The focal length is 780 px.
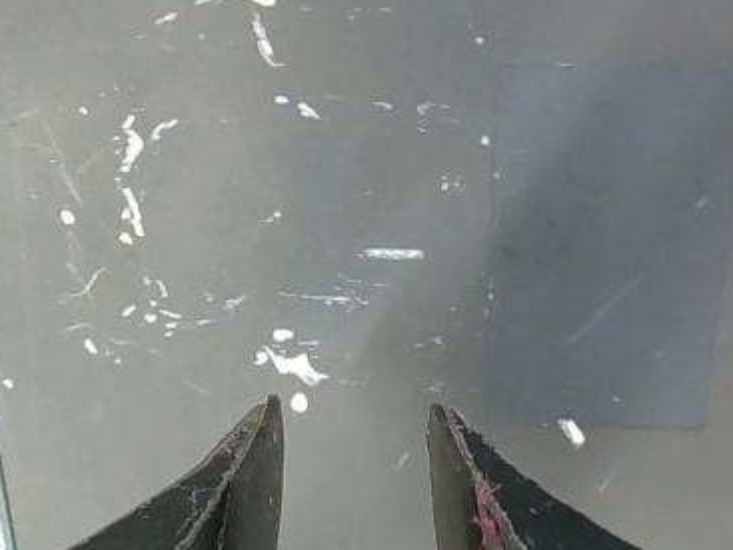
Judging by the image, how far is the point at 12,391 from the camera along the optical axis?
7.57 inches

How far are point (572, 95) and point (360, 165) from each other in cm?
4.6

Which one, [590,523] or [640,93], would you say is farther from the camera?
[640,93]

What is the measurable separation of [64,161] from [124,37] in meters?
0.031

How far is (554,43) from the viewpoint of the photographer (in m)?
0.161

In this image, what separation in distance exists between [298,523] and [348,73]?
0.110 metres

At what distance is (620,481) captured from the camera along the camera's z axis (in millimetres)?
186

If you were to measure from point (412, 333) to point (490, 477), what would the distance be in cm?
7.8

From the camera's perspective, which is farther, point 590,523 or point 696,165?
point 696,165

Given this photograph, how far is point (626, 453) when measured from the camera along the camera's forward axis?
0.184 metres

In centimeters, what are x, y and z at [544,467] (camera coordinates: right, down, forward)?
(4.3, 4.6, 18.6)

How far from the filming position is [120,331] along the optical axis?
0.609 feet

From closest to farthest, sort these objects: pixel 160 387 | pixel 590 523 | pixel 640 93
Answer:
pixel 590 523
pixel 640 93
pixel 160 387

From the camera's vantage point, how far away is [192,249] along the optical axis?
17.9 centimetres

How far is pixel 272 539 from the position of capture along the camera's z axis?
127 millimetres

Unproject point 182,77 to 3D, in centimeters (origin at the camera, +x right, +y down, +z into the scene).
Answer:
(-3.9, -4.2, 16.9)

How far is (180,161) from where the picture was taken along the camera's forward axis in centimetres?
17.4

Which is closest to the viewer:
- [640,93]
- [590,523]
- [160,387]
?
[590,523]

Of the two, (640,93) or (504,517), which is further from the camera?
(640,93)

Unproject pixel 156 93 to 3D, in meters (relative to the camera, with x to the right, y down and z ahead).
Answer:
(-0.045, -0.039, 0.170)

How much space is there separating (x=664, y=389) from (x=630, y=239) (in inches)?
1.45

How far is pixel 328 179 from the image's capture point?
17.2 centimetres

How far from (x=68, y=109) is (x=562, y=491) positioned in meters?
0.144
